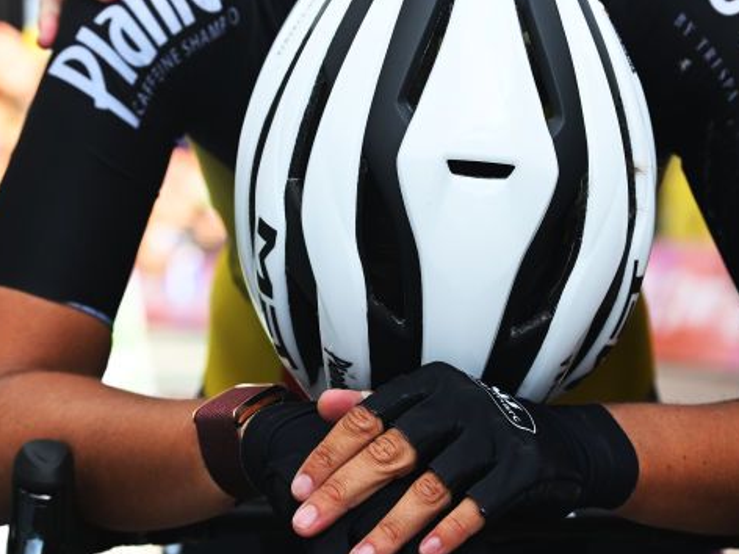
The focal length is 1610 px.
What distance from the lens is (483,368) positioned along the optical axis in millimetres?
1669

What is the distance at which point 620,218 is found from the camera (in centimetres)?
169

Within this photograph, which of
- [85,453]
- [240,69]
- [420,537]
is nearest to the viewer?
[420,537]

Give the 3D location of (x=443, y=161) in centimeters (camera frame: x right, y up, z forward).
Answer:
(7, 11, 161)

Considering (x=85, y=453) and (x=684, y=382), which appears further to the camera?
(x=684, y=382)

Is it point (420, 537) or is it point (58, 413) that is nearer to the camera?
point (420, 537)

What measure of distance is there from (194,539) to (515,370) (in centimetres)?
38

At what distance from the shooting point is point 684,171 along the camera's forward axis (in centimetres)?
206

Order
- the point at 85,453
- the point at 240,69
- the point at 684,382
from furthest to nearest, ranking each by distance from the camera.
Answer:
the point at 684,382
the point at 240,69
the point at 85,453

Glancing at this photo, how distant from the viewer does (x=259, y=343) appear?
239cm

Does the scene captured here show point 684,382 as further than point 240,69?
Yes

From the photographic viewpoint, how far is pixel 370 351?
5.55 feet

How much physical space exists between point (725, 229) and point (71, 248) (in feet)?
2.57

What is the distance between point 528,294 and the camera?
1659 mm

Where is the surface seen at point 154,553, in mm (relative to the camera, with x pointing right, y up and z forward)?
(-971, -1252, 7348)

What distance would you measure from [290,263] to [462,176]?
212mm

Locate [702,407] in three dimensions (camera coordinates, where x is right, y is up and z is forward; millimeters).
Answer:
(370, -145, 1765)

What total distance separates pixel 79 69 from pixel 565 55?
1.96 ft

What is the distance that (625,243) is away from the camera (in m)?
1.72

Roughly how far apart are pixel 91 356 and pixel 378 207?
44 cm

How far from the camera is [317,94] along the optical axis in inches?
66.6

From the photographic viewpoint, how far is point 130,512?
1703 mm

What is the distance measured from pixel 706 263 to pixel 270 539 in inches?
458
